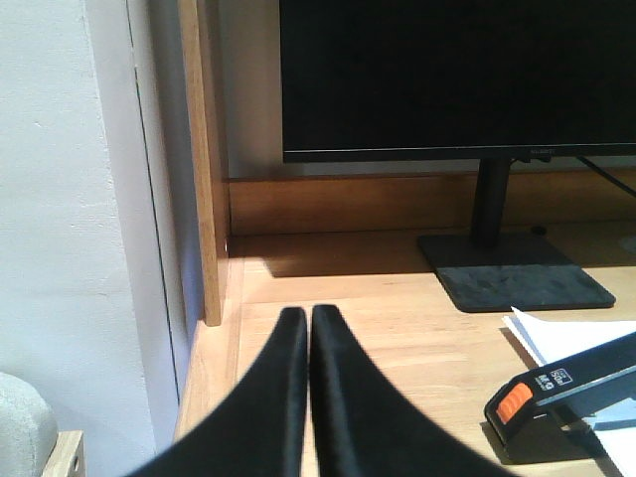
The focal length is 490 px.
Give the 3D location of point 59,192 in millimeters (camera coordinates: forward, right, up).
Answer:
(418, -206, 23)

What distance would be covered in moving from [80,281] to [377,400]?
1.422 ft

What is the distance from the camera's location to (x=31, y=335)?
0.469 m

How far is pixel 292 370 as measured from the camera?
0.086 metres

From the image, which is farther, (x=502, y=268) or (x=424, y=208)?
(x=424, y=208)

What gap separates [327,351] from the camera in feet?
0.304

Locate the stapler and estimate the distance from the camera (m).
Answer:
(566,398), 0.325 m

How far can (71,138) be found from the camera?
1.318 ft

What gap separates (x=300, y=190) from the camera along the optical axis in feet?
2.223

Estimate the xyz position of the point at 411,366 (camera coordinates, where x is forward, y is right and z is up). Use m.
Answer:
(0.436, 0.097, -0.131)

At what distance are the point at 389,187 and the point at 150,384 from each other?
39.1 cm

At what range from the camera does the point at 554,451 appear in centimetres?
33.4

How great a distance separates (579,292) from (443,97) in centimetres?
26.6

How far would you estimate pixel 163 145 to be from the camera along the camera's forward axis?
576mm

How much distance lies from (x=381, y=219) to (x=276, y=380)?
2.072ft

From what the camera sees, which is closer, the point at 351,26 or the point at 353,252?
the point at 351,26

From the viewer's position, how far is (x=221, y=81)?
0.585 meters

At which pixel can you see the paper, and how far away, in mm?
[576, 339], 467 mm

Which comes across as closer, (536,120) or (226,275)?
(536,120)
